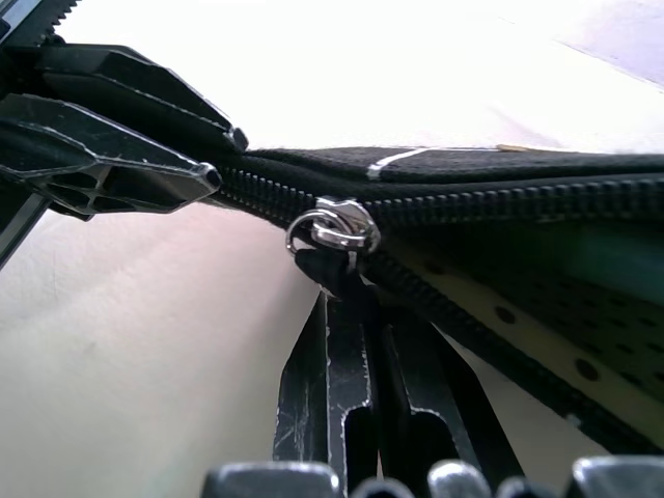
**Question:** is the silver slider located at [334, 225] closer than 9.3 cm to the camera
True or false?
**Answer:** True.

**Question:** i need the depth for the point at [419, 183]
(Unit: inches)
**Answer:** Estimated at 2.6 in.

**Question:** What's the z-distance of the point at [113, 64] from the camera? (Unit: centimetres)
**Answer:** 8.4 cm, roughly.

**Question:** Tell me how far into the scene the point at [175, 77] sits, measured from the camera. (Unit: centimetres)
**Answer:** Roughly 8.4 cm.

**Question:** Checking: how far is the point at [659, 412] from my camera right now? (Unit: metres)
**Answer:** Approximately 0.062 m.

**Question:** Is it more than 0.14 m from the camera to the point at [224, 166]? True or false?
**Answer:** False.

